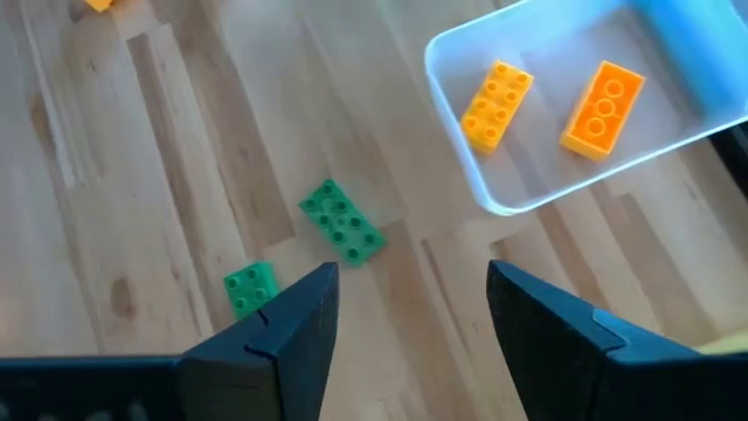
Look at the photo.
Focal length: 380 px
Which way, right or left, should the robot turn its wrist to bring the yellow-orange block at (605,103) to the middle of the picture?
(A) left (B) right
=> (B) right
To drag the green block at (357,239) away from the yellow-orange block at (605,103), should I pull it rightward in the picture?
(A) no (B) yes
=> (A) no
